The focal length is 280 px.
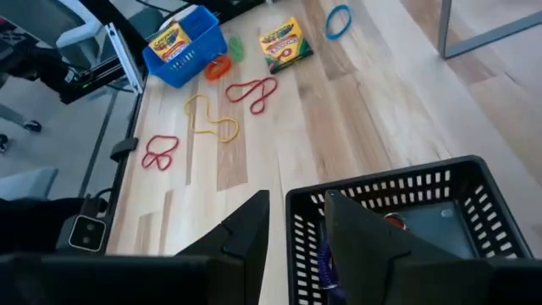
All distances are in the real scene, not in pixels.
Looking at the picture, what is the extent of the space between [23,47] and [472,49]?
83.6cm

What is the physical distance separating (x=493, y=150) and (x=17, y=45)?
0.860 metres

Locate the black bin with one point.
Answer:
[398,221]

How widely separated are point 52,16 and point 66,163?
124.5cm

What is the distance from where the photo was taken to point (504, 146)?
0.247 meters

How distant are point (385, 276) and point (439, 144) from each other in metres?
0.258

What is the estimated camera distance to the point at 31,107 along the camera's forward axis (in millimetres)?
3244

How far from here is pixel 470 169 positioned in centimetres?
20.5

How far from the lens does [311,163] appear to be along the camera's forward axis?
1.058 ft

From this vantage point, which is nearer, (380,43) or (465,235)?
(465,235)

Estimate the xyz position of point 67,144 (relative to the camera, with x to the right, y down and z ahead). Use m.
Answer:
(-1.847, -0.082, 2.465)

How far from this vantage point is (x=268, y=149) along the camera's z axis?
1.182 feet

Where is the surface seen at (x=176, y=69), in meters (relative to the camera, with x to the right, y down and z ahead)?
(-0.171, -0.152, 0.495)

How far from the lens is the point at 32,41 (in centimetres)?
62.2

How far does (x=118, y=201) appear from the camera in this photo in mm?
433

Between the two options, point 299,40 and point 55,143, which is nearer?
point 299,40

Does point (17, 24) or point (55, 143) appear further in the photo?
point (55, 143)

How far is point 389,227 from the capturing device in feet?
0.236
